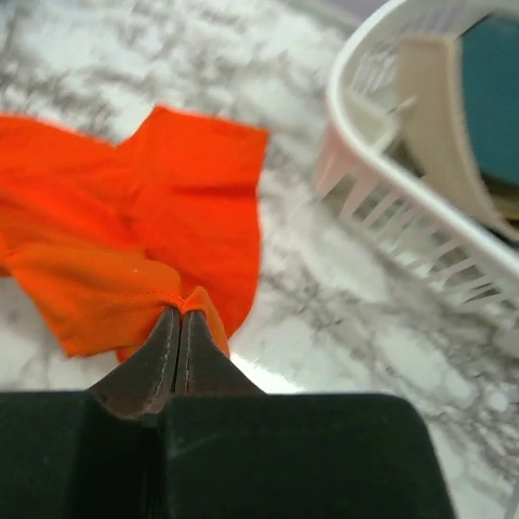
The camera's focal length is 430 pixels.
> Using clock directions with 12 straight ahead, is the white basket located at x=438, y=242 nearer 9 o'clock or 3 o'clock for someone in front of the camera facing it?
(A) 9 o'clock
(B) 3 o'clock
A
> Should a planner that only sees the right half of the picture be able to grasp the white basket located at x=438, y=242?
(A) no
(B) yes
B
